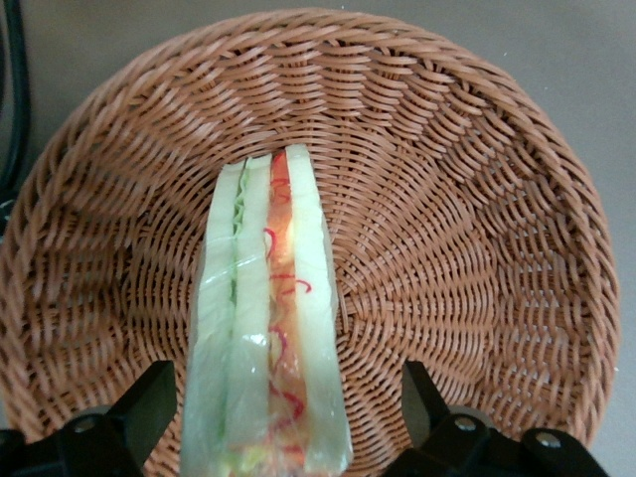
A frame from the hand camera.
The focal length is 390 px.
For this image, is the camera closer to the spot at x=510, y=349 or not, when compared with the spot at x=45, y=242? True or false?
False
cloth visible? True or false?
False
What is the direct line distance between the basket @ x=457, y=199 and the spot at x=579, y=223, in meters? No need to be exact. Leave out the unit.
0.06
